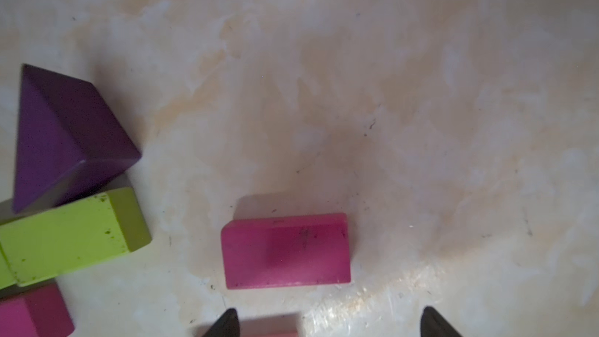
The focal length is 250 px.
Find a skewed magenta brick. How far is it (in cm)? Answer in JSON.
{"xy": [292, 250], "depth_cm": 11.7}
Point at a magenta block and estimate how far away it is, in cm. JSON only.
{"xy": [42, 325], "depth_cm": 12.5}
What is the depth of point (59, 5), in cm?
12.1
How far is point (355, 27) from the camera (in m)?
0.121
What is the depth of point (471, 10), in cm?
11.9
